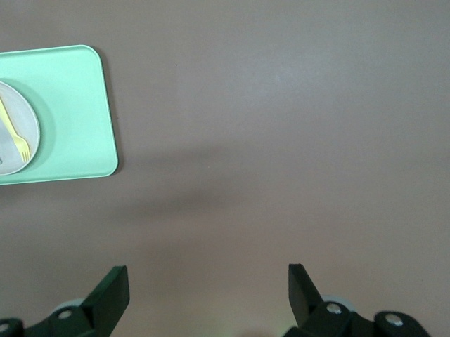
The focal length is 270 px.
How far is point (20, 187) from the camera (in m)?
0.601
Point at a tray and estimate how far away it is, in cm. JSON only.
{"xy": [71, 105], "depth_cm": 55.7}
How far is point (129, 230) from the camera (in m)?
0.614
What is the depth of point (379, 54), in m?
0.519
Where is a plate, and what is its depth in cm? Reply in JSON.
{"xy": [17, 126], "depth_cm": 56.6}
